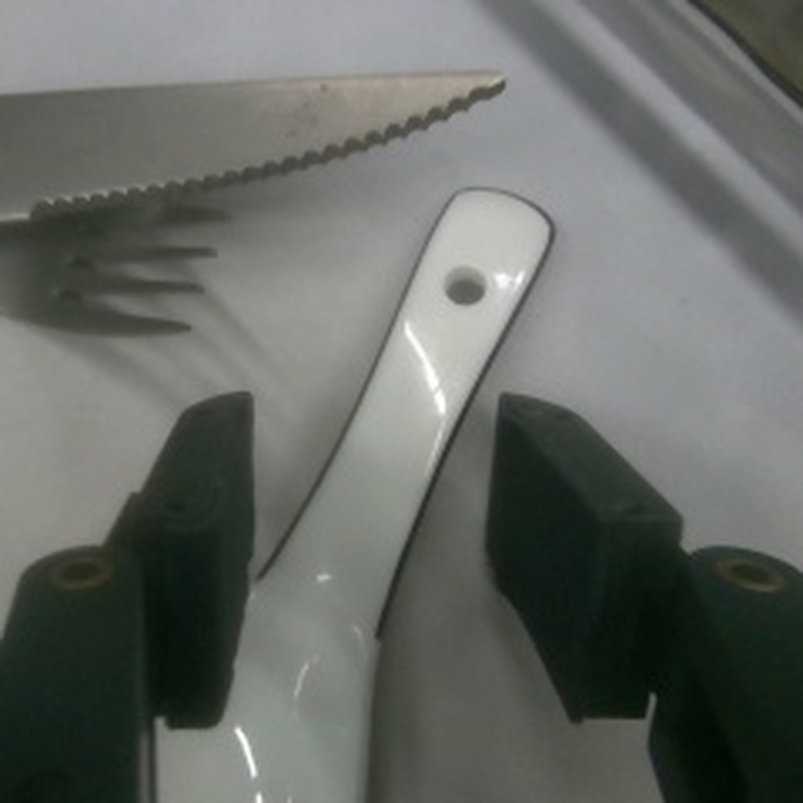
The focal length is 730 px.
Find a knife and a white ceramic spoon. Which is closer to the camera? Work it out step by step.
Knife: at (8, 158), depth ≈ 11.3 cm
White ceramic spoon: at (282, 754), depth ≈ 9.1 cm
Comparison: 9.1 < 11.3
Answer: white ceramic spoon
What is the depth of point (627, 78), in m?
0.117
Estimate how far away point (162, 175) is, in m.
0.108
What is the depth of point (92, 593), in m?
0.063
